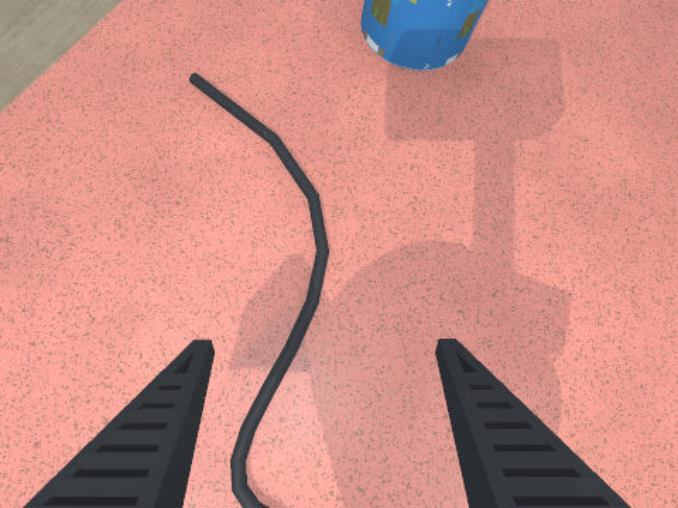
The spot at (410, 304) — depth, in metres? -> 0.193
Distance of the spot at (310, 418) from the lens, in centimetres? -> 17.1
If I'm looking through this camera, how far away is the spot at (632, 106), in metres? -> 0.249
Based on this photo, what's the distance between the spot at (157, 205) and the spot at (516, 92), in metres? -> 0.214
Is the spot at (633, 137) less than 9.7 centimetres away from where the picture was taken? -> No.
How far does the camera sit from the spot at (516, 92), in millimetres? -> 243
